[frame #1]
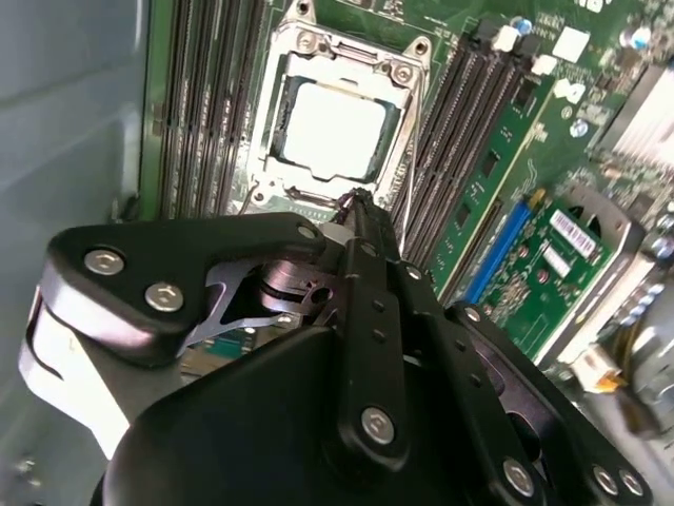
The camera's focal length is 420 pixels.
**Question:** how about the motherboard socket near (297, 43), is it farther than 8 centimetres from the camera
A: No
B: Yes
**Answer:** B

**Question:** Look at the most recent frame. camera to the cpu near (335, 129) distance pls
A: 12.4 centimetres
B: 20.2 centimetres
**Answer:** B

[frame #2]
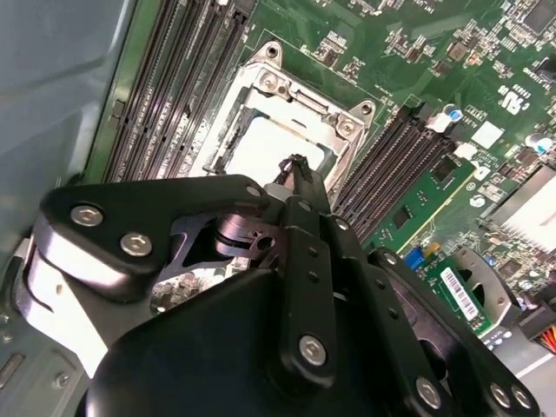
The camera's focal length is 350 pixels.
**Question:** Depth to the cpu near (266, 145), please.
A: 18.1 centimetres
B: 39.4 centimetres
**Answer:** A

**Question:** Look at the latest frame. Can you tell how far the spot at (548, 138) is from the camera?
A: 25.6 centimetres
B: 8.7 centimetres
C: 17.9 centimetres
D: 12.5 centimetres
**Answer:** C

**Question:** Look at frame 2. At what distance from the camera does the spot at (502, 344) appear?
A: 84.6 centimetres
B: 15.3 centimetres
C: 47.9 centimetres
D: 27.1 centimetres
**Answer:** D

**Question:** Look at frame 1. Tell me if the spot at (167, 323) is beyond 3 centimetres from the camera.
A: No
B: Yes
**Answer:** B

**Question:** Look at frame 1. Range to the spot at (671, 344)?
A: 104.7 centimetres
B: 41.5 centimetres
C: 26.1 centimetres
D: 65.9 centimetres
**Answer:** C

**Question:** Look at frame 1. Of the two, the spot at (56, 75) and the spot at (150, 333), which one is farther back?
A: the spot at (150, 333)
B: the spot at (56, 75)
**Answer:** B

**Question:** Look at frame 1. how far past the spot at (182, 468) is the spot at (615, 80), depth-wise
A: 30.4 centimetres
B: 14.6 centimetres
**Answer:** B

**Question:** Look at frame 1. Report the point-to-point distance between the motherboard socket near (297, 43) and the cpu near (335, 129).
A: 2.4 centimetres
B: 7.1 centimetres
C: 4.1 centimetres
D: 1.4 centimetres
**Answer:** C

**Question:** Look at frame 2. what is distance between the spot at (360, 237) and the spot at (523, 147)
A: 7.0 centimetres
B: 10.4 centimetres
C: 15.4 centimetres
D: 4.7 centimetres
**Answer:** B

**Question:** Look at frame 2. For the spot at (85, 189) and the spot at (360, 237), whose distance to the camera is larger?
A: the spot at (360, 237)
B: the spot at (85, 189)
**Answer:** A

